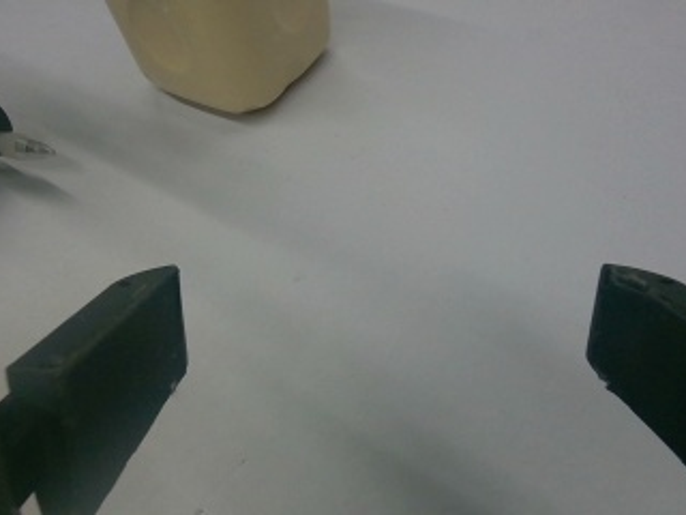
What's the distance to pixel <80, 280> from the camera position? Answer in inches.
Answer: Depth: 7.2 inches.
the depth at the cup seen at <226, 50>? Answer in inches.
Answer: It's about 7.6 inches away.
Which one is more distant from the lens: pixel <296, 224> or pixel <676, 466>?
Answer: Looks like pixel <296, 224>.
